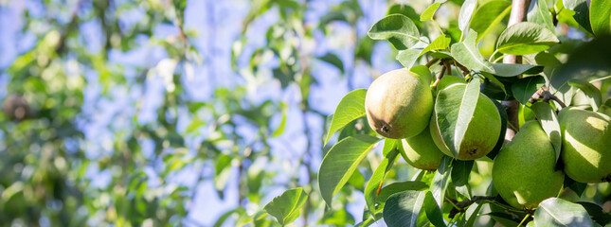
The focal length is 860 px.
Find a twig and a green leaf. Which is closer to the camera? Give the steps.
Twig: at (467, 203), depth ≈ 82.7 cm
Green leaf: at (456, 113), depth ≈ 72.6 cm
Comparison: 72.6 < 82.7
Closer to the camera: green leaf
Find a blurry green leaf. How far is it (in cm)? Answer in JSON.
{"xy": [342, 164], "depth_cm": 82.5}
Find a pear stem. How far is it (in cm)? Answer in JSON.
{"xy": [546, 96], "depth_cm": 81.5}
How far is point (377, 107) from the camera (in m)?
0.770
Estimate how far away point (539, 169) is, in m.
0.756
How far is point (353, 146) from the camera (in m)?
0.833
